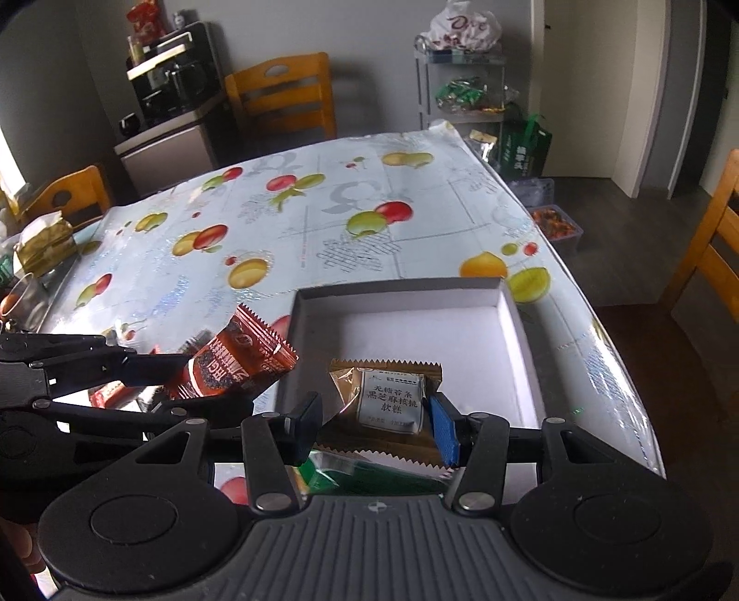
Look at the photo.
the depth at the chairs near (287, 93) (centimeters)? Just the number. 112.8
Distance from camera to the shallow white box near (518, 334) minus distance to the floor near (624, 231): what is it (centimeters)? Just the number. -121.9
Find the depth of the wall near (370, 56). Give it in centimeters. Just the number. 111.4
